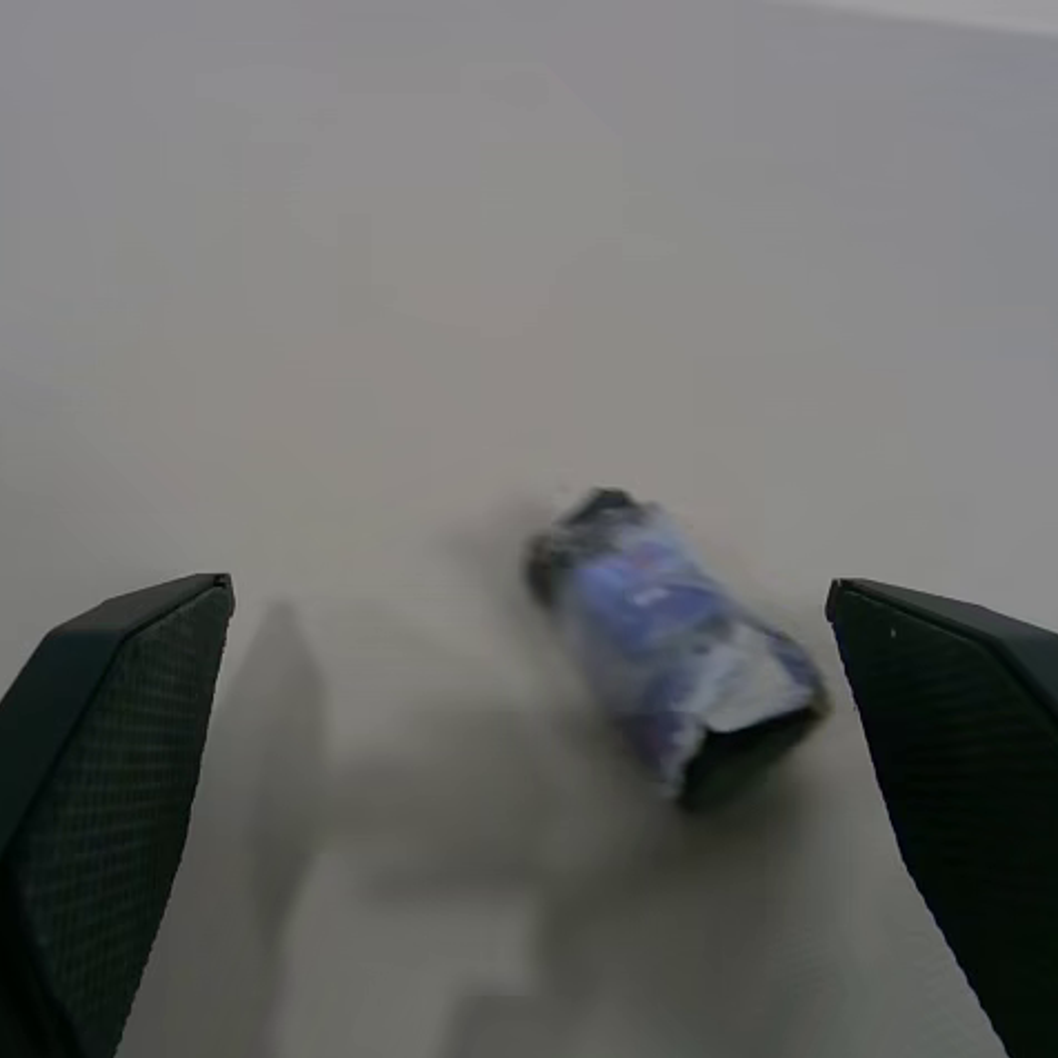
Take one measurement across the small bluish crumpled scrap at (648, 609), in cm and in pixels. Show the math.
Physical span: about 3.5 cm
Endpoints: (573, 509), (765, 765)
Apparent span = sqrt((765 - 573)^2 + (765 - 509)^2) = 320 px
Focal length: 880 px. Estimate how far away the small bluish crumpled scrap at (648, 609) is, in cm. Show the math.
Depth = focal length * physical span / apparent span = 880 * 3.5 / 320 = 9.6 cm
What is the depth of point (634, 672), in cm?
9.2
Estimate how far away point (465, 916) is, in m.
0.095
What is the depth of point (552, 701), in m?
0.107
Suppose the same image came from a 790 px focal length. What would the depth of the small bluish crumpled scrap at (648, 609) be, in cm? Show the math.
Depth = focal length * physical span / apparent span = 790 * 3.5 / 320 = 8.6 cm
